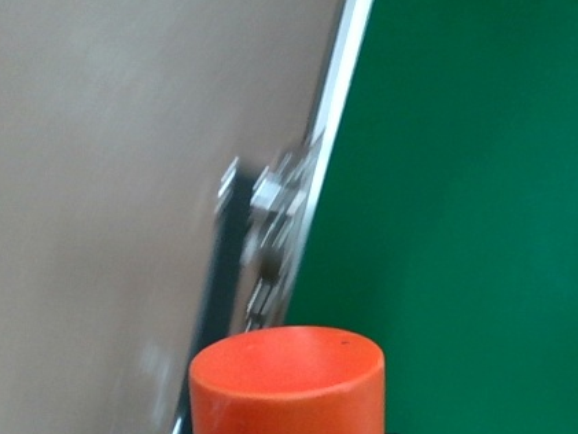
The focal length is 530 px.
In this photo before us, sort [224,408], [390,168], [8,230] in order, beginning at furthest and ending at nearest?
[8,230] > [390,168] > [224,408]

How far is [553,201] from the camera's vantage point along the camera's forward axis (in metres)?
0.21

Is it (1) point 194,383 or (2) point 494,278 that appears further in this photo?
(2) point 494,278

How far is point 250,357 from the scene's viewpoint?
5.07 inches

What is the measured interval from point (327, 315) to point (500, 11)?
13.2 cm

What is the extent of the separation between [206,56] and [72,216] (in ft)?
0.30

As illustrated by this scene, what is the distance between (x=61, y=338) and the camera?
23.5cm

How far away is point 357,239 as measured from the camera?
0.19m

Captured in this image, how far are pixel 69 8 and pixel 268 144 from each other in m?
0.10

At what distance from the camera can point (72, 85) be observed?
0.23 metres

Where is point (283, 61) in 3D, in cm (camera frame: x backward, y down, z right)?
(-25.5, -7.2, -0.2)

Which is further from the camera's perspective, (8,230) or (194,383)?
(8,230)

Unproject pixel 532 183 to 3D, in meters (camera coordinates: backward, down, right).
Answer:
(-0.208, -0.014, 0.098)

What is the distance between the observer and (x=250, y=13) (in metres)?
0.25

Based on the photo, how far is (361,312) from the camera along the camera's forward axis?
194 mm

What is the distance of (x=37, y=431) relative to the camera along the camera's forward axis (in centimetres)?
23.4

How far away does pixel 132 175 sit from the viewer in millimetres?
241

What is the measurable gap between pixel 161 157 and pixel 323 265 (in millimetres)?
97

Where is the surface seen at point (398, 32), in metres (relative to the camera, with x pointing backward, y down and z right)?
(-0.194, -0.066, 0.040)

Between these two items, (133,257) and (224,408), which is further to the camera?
(133,257)

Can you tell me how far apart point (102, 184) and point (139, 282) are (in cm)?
4.5

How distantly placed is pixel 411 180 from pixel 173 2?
0.434ft

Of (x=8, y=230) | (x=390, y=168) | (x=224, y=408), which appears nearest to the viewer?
(x=224, y=408)
